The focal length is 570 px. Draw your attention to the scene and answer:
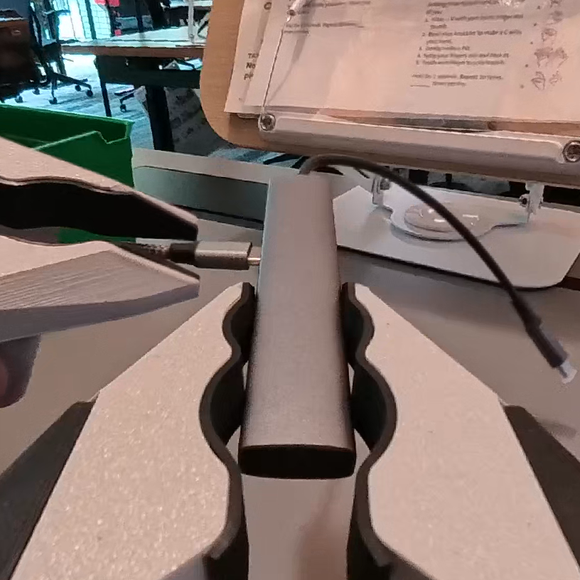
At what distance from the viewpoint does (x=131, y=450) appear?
0.082 metres

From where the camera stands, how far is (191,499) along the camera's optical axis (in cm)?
7.4

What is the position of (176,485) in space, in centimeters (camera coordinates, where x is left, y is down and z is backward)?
(1.6, 2.7, -7.7)

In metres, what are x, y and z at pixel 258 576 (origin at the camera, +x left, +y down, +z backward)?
(0.012, 0.108, -0.204)

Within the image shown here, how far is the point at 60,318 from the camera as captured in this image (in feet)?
0.455

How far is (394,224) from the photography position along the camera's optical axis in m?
0.493

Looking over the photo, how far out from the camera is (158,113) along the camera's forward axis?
2619 mm

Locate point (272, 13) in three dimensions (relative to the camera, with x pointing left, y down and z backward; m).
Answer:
(0.012, -0.188, -0.415)

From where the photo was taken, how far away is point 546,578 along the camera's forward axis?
0.064 meters

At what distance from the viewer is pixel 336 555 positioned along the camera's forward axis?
21.1cm

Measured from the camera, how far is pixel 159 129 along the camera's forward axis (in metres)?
2.658

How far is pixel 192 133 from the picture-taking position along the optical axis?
9.771 ft
